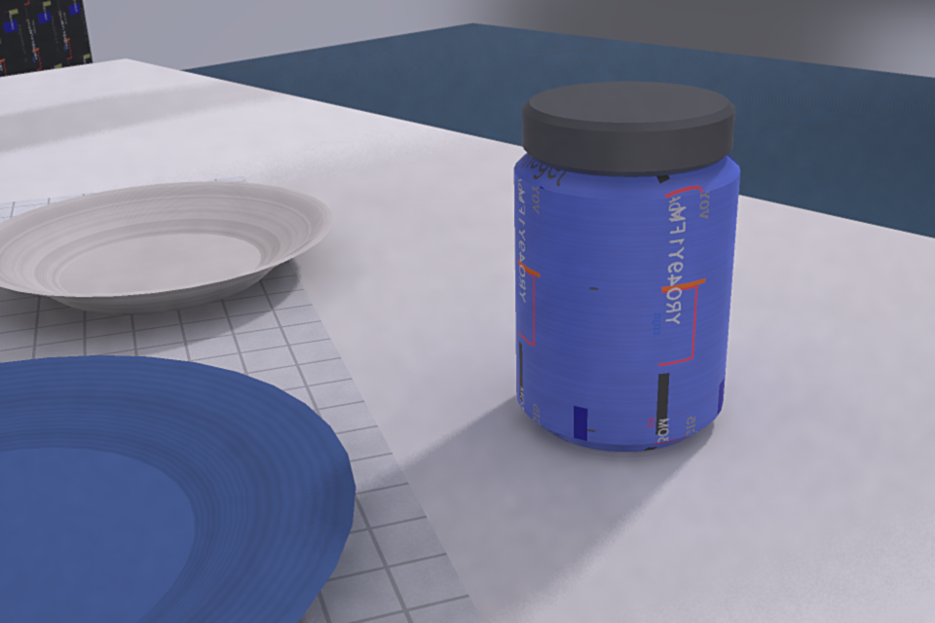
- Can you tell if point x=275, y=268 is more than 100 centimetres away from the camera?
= no
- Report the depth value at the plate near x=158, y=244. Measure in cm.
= 50.4
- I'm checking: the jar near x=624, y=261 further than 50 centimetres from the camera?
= no
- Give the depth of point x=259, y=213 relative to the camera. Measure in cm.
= 51.7
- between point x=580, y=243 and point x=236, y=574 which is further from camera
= point x=580, y=243
